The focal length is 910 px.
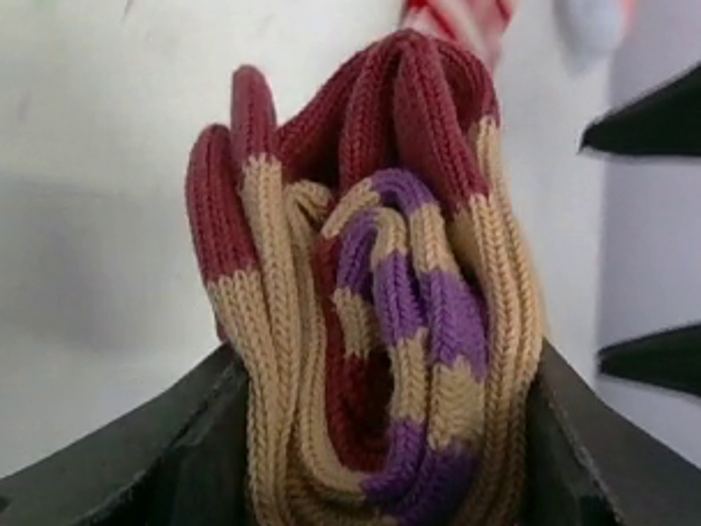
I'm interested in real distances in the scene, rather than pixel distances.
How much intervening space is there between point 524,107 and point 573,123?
0.311 feet

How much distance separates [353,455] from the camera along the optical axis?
0.121 metres

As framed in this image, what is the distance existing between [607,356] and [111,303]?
14.7 cm

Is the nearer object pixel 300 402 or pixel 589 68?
pixel 300 402

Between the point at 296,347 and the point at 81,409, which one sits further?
the point at 81,409

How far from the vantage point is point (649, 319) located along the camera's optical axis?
69.3 cm

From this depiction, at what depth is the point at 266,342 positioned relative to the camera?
126mm

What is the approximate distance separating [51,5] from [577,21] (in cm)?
41.2

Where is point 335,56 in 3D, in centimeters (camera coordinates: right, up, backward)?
(-0.5, 8.2, -35.7)

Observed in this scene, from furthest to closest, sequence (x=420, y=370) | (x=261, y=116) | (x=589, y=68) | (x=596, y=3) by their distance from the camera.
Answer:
(x=589, y=68) → (x=596, y=3) → (x=261, y=116) → (x=420, y=370)

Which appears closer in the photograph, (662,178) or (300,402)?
(300,402)

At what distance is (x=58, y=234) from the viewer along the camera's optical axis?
248mm

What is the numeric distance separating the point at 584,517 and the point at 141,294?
0.216 meters

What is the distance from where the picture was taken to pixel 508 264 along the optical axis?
4.89 inches

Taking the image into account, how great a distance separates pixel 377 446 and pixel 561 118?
505 millimetres

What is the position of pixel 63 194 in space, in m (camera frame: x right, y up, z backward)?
(-0.076, 0.018, -0.249)

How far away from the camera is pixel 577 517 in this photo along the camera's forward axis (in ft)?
0.253

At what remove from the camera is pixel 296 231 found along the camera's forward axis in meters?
0.134

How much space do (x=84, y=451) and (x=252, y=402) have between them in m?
0.027

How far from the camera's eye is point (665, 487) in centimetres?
8.2

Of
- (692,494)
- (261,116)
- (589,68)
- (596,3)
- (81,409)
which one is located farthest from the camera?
(589,68)

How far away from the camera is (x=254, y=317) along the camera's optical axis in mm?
127

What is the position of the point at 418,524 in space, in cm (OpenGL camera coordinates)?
(0.9, -3.3, -11.6)
